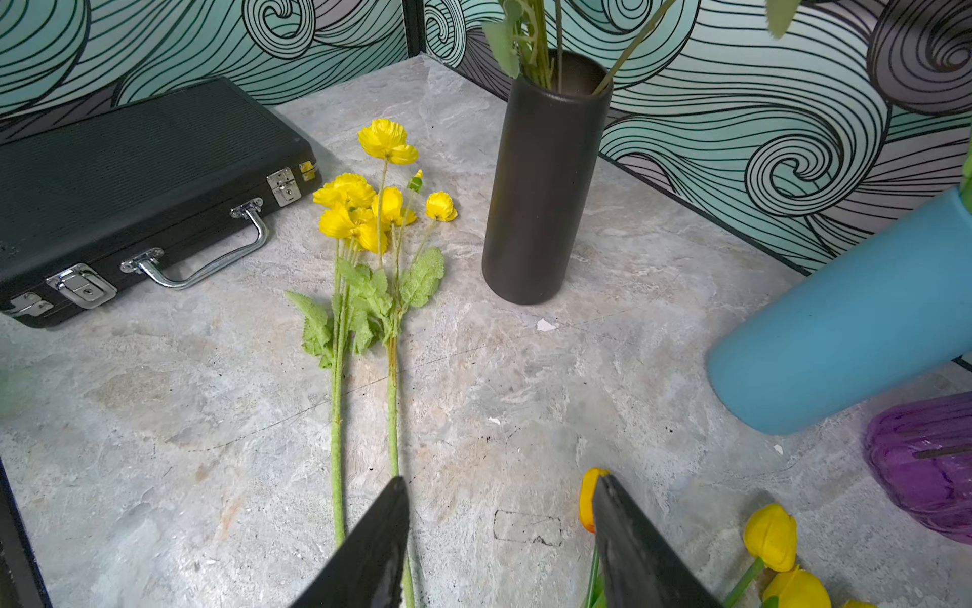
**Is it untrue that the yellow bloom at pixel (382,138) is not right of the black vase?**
no

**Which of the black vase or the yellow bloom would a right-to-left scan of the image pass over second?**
the yellow bloom

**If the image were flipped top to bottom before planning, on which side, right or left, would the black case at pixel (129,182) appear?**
left

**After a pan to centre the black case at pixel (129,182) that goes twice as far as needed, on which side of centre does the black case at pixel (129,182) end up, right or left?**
right

